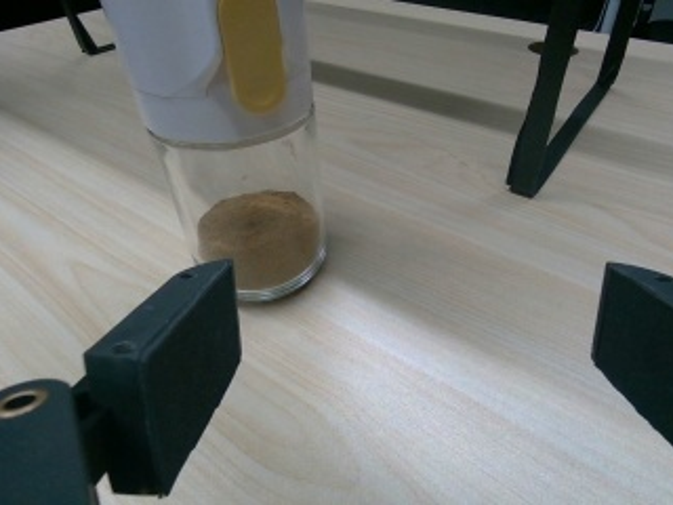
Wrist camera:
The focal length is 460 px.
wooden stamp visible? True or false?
false
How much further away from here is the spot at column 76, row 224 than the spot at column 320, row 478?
approximately 12.6 centimetres
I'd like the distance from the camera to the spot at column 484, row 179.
approximately 29.6 centimetres
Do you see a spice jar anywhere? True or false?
true
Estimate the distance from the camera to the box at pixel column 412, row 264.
not in this picture
